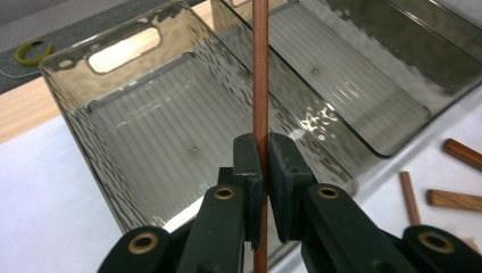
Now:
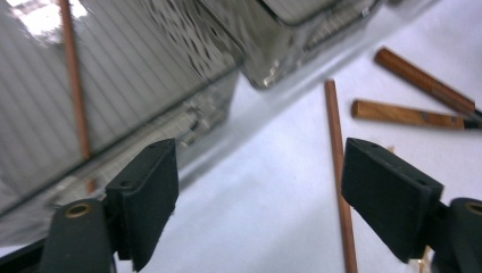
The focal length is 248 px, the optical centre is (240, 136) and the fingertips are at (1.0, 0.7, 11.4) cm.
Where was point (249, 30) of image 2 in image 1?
[344, 148]
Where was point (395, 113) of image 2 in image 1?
[469, 202]
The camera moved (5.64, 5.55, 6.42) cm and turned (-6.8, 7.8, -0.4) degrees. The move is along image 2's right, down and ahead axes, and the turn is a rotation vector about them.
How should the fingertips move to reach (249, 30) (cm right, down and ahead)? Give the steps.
Same point in image 1: (344, 148)
Lens distortion: small
Without the rotation = (344, 148) rotated by (6.8, -7.8, 0.4) degrees = (306, 119)
Parallax in y = 119 - 30 = 89 px
Pixels from centre = 119 - 136 = -17 px
Depth = (focal length * move down - pixels from centre * move ahead) / parallax = (248 * 5.55 - (-17) * 6.42) / 89 = (1376.4 - (-109.14)) / 89 = 1485.54 / 89 = 16.7 cm
Right of the camera = (x - centre x) * depth / focal length = (249 - 240) * 16.7 / 248 = 0.6 cm
Down from the camera = (y - centre y) * depth / focal length = (30 - 136) * 16.7 / 248 = -7.1 cm
Offset = (right, down, depth) - fingertips = (0.6, -7.1, 16.7) - (1.0, 0.7, 11.4) = (-0.4, -7.8, 5.3) cm
Between the fingers? no
